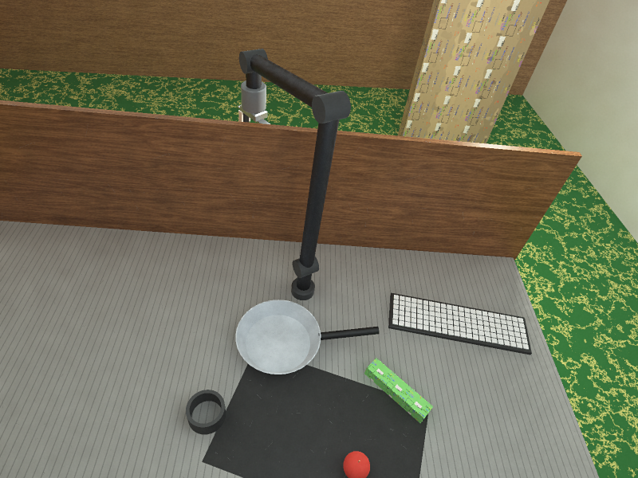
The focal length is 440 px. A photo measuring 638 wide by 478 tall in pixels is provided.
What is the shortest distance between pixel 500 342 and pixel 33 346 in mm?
1332

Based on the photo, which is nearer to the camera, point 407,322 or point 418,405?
point 418,405

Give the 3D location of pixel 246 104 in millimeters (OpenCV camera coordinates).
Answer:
(-205, -381, 1257)

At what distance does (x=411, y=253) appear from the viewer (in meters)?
1.581

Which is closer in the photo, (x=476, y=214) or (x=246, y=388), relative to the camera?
(x=246, y=388)

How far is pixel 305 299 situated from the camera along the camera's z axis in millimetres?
1391

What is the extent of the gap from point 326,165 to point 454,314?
0.693 meters

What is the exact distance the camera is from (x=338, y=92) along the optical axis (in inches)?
35.79

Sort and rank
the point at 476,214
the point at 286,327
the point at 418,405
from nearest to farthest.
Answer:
the point at 418,405, the point at 286,327, the point at 476,214

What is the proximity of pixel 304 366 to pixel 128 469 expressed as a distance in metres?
0.486

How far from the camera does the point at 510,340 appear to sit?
135.1cm

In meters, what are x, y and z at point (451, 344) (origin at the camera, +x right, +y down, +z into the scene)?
(0.401, 0.319, 1.340)

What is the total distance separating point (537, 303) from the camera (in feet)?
8.705

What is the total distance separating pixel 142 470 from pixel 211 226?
2.481 feet

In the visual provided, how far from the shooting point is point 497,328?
4.513 ft

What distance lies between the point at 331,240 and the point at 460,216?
44.3 cm

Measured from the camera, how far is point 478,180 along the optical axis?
4.456 ft

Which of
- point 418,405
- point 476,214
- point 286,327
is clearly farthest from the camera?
point 476,214

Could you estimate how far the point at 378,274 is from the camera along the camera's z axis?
4.921 feet

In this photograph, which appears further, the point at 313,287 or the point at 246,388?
the point at 313,287

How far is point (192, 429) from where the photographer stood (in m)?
1.089

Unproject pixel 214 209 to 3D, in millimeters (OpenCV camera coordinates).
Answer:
(-344, -95, 1454)

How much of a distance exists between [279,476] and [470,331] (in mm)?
696
